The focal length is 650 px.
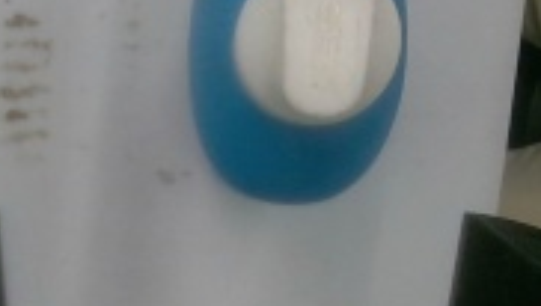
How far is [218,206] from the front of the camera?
0.32 meters

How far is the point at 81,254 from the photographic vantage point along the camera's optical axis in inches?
12.17

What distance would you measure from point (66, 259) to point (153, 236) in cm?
4.5

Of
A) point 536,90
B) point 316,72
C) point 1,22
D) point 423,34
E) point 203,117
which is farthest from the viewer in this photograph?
point 536,90

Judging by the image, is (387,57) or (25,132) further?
(25,132)

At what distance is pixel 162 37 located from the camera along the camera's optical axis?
0.31 meters

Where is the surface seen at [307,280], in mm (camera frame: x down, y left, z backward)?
(64, -18, -323)

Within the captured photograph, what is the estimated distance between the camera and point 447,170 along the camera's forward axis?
33.0cm

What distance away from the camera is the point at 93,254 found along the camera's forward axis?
0.31 meters

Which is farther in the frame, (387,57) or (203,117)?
(203,117)

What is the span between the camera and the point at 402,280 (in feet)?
1.08

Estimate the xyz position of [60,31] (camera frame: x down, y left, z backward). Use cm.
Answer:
(-5.9, 10.1, -30.7)

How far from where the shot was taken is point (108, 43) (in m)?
0.31

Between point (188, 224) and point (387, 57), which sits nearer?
point (387, 57)

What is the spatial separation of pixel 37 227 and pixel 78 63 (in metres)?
0.08

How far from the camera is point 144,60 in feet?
1.02

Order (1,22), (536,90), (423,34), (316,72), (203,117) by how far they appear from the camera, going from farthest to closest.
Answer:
(536,90) > (423,34) > (1,22) > (203,117) > (316,72)

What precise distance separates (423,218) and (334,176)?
0.605 ft

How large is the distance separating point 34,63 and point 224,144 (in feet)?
0.62

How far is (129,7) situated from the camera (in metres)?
0.31

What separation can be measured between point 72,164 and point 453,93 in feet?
0.61

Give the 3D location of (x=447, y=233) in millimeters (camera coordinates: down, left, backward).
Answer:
(40, -85, -331)

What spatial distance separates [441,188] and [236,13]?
0.22 meters
